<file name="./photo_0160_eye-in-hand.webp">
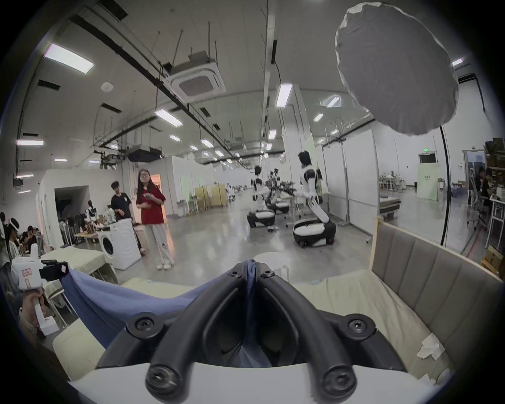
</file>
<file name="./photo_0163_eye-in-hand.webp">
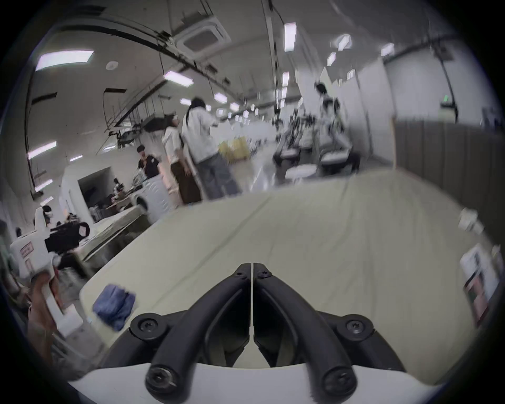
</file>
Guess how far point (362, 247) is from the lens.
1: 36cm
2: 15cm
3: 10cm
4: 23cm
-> 1: 36cm
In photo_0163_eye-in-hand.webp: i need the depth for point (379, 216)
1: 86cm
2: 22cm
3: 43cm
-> 3: 43cm
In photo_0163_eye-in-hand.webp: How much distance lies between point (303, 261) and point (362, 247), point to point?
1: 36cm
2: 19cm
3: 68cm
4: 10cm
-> 2: 19cm
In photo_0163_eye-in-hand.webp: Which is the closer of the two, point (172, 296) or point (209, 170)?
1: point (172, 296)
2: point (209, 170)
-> 1: point (172, 296)
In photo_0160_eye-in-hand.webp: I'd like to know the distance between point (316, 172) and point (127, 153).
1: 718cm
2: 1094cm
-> 1: 718cm
